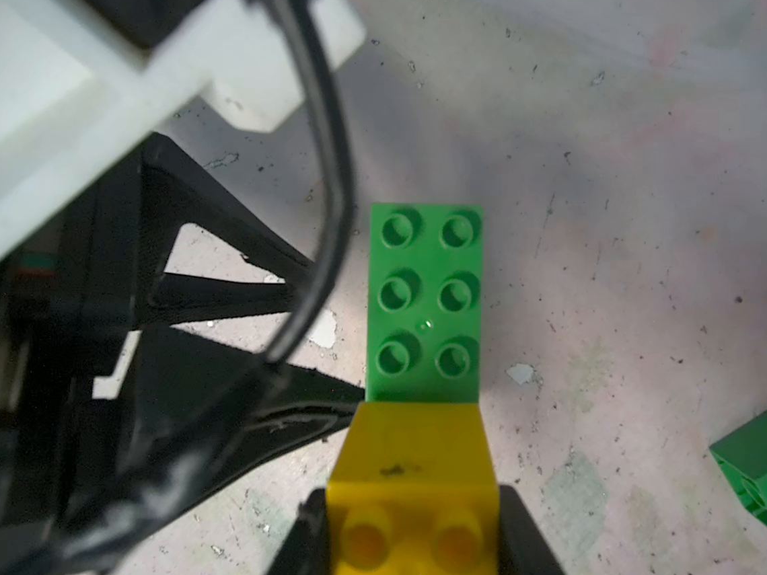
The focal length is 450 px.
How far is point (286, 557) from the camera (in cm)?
7.5
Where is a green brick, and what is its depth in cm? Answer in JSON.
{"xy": [428, 248], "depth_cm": 11.8}
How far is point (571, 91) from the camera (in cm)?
22.1
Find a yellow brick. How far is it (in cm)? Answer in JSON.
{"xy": [410, 487], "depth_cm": 8.0}
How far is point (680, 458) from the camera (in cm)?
21.7
